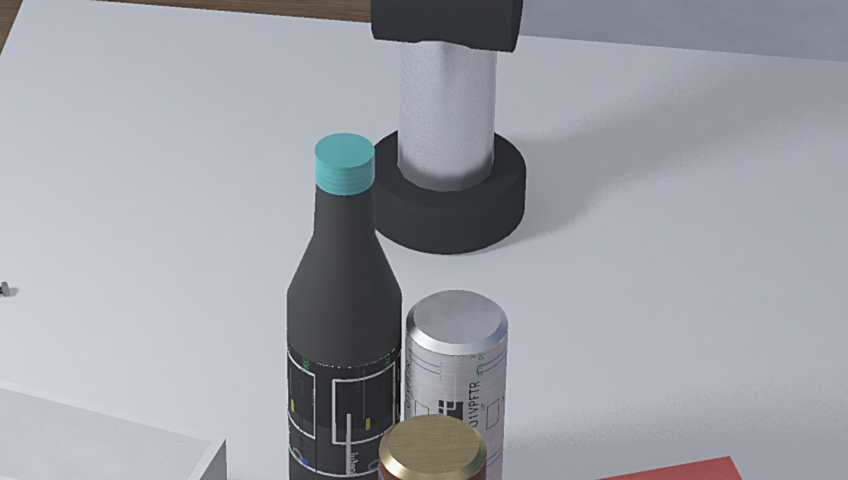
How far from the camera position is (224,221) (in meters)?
1.91

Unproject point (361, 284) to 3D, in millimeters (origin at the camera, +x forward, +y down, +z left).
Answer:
(1597, 23, 32)

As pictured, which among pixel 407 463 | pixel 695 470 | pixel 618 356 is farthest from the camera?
pixel 618 356

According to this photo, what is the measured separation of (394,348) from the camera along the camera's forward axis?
1.63 metres

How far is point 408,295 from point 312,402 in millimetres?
228

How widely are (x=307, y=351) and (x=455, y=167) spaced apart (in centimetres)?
27.9

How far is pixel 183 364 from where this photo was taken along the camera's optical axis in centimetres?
180.0

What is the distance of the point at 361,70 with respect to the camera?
80.32 inches

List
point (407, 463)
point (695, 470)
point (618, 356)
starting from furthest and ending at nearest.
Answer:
point (618, 356) > point (695, 470) > point (407, 463)

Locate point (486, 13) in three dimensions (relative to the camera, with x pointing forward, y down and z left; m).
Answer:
(1.787, -0.129, -0.036)

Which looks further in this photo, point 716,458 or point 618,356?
point 618,356

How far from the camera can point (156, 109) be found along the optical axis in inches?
78.80

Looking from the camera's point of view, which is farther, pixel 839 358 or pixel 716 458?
pixel 839 358

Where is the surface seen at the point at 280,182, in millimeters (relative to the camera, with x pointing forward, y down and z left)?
(1941, -35, 89)

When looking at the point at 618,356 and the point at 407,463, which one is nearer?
the point at 407,463

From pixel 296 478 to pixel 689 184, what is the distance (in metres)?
0.39

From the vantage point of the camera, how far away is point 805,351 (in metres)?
1.82

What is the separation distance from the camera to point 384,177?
188.8cm

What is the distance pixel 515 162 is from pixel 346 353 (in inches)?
12.72

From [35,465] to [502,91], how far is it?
46.9 cm

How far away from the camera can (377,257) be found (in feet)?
5.26

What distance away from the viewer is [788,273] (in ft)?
6.16

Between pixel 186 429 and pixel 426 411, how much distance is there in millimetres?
128
